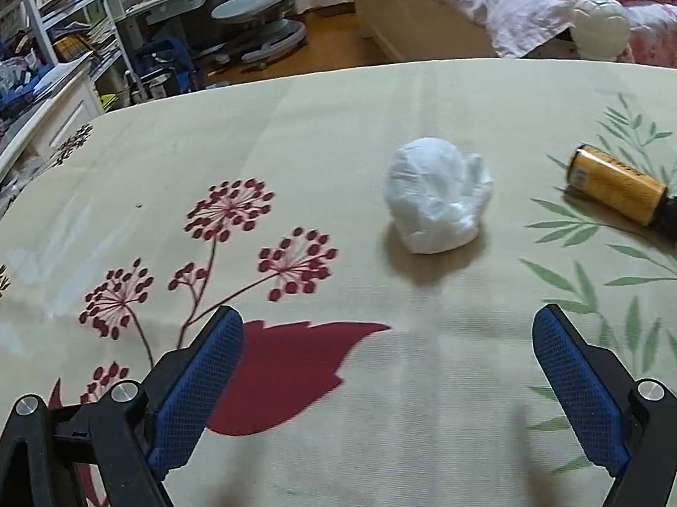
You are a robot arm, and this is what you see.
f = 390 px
<question>With pixel x growing to the right, is the x of the crumpled white wad near (438, 195) minus the x of the small yellow-labelled bottle near (629, 190) positive or negative?
A) negative
B) positive</question>
<answer>A</answer>
<question>Which would survive longer if the image were gradually cropped from the right: the small yellow-labelled bottle near (629, 190) or the crumpled white wad near (438, 195)?
A) the crumpled white wad
B) the small yellow-labelled bottle</question>
<answer>A</answer>
